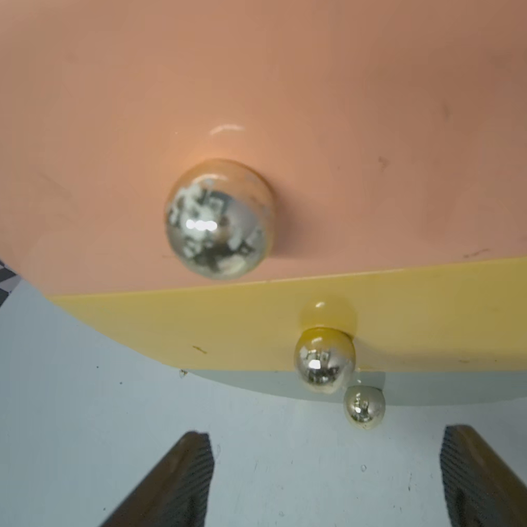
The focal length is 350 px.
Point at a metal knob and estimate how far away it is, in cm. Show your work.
Pixel: (221, 202)
Edge pixels: (165, 219), (274, 219)
Apparent span = 274 − 165 = 109 px
Real span ≈ 1.8 cm
Distance from the camera = focal length × real span ÷ apparent span = 350 × 1.8 ÷ 109 = 5.8 cm
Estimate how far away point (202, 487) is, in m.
0.084
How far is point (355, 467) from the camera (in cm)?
21.9
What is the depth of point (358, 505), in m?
0.208
